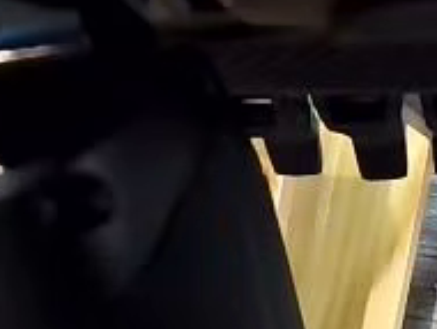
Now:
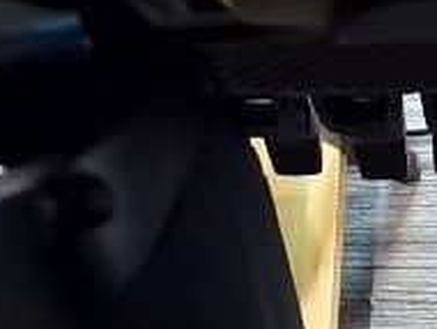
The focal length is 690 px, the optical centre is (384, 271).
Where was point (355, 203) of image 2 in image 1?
[436, 193]
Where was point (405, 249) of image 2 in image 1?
out of view
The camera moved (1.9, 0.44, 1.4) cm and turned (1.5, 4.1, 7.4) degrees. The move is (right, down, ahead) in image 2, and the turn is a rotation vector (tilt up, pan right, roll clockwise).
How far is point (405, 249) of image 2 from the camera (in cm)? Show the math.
Match in image 1: out of view, so can't triangulate
Depth by eye: about 64.0 cm
